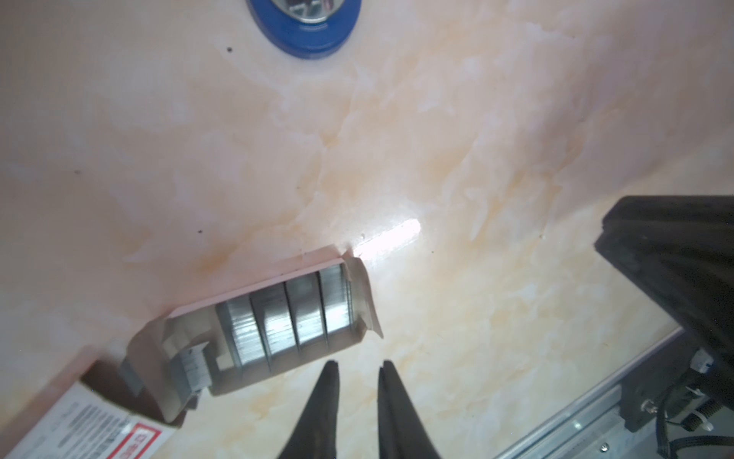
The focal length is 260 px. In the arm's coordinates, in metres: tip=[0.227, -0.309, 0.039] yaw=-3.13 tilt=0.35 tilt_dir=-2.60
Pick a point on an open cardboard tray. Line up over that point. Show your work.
Open cardboard tray: pixel (359, 293)
Spot straight below the gripper: (335, 324)
Offset right in the image ≈ 0.012 m
Offset up in the image ≈ 0.014 m
Image right, in the arm's axes = (cos(yaw), sin(yaw)) = (cos(-3.13), sin(-3.13)) = (-1.000, -0.012)
Image up, in the arm's axes = (-sin(yaw), cos(yaw)) = (0.012, -1.000)
Move = offset right × image right + offset up × image up = 0.012 × (-1.000, -0.012) + 0.014 × (0.012, -1.000) = (-0.012, -0.014) m
Target = tip + move = (0.227, -0.309) + (-0.012, -0.014) = (0.215, -0.323) m
Length of the move = √((-0.012)² + (-0.014)²) = 0.018 m
Lined up before moving (within 0.02 m)? 0.018 < 0.02, so yes
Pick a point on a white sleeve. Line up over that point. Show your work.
White sleeve: pixel (79, 421)
Spot straight below the gripper: (335, 324)
Offset right in the image ≈ -0.094 m
Offset up in the image ≈ -0.010 m
Image right, in the arm's axes = (cos(yaw), sin(yaw)) = (cos(-3.13), sin(-3.13)) = (-1.000, -0.012)
Image up, in the arm's axes = (-sin(yaw), cos(yaw)) = (0.012, -1.000)
Move = offset right × image right + offset up × image up = -0.094 × (-1.000, -0.012) + (-0.010) × (0.012, -1.000) = (0.094, 0.011) m
Target = tip + move = (0.227, -0.309) + (0.094, 0.011) = (0.321, -0.298) m
Length of the move = √(0.094² + 0.011²) = 0.095 m
Lined up before moving (within 0.02 m)? 0.095 ≥ 0.02, so no
